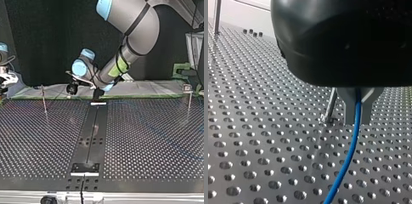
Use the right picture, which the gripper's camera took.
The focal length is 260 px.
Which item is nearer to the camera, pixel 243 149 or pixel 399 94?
pixel 243 149

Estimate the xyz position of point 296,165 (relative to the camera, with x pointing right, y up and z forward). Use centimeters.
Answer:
(-1.1, -5.3, 21.9)

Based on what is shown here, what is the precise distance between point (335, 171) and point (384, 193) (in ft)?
0.149

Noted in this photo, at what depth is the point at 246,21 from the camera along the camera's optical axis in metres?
1.208

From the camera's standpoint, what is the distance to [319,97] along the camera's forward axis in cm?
38.6

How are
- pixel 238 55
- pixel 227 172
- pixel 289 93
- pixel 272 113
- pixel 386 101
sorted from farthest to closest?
pixel 238 55 → pixel 386 101 → pixel 289 93 → pixel 272 113 → pixel 227 172

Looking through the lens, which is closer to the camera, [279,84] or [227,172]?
[227,172]

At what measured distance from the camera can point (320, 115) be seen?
0.330 metres

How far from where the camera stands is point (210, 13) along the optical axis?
1.256 metres

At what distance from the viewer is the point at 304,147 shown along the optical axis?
9.85 inches

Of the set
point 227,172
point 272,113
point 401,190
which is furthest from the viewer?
point 272,113

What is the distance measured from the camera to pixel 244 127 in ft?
0.858

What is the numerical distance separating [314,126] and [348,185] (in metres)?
0.100

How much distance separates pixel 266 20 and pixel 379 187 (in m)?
1.081

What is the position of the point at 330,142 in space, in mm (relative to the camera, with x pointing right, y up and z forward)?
(22, -42, 268)

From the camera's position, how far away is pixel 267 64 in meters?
0.487

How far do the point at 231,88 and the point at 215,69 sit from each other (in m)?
0.071

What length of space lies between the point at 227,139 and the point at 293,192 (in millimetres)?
82

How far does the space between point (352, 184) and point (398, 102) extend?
11.23 inches

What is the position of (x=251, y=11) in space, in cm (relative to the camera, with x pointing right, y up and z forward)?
(-25.8, 39.9, 119.1)

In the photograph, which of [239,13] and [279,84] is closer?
[279,84]

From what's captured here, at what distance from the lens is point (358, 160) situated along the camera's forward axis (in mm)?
246

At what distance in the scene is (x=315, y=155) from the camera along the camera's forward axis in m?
0.238
